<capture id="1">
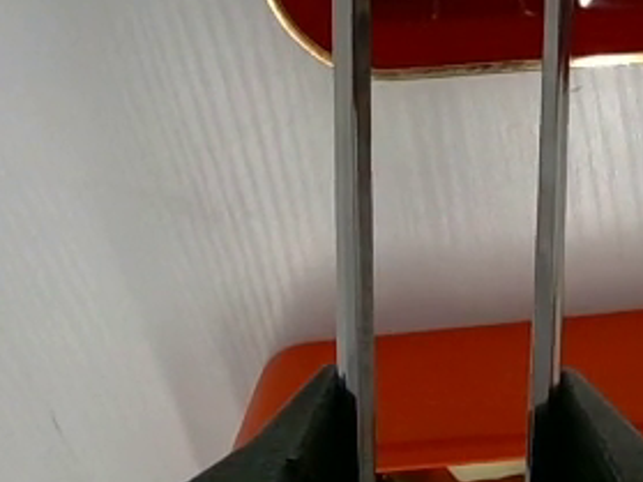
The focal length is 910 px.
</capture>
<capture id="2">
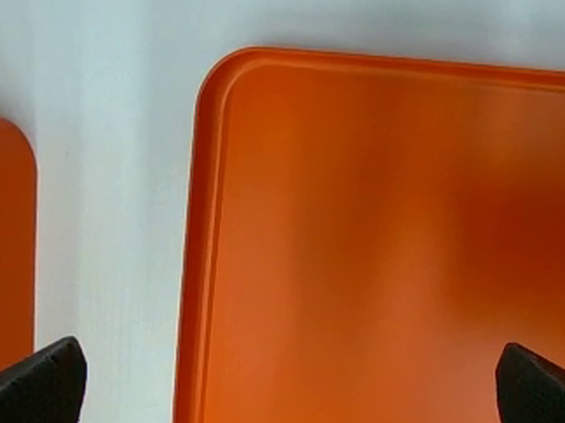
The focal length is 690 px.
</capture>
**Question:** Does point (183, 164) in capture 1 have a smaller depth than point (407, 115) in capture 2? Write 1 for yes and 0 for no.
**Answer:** 0

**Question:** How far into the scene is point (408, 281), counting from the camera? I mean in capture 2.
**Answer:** 0.22 m

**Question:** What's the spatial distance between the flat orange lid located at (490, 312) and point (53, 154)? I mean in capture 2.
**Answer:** 0.18 m

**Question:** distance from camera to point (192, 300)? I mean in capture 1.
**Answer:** 0.28 m

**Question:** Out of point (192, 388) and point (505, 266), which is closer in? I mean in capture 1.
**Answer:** point (505, 266)

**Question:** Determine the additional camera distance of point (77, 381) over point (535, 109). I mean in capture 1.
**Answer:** 0.07 m

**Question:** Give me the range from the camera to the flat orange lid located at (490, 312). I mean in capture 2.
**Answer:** 0.21 m

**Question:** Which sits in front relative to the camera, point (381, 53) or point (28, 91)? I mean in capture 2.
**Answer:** point (381, 53)

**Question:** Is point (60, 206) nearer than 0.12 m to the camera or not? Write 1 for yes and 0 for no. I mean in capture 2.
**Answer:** 0

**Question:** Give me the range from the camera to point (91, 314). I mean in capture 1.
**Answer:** 0.29 m

